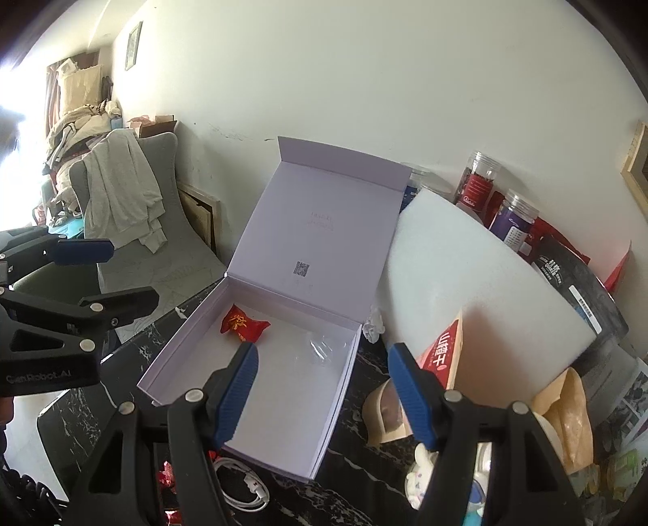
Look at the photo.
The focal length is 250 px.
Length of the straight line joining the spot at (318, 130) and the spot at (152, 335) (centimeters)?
53.9 centimeters

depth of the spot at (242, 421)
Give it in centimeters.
26.4 centimeters

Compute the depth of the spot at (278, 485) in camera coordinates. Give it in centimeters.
21.2 centimeters

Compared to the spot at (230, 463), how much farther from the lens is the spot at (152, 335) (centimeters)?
10.9 centimeters

